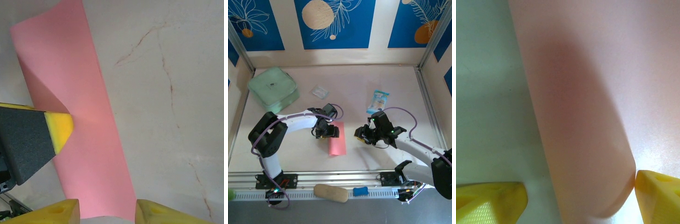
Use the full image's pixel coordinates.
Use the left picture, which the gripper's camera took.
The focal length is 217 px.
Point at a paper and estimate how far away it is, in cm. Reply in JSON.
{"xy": [92, 159], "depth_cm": 21.0}
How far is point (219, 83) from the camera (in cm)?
10.5
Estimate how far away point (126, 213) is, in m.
0.199
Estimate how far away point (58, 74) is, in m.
0.206
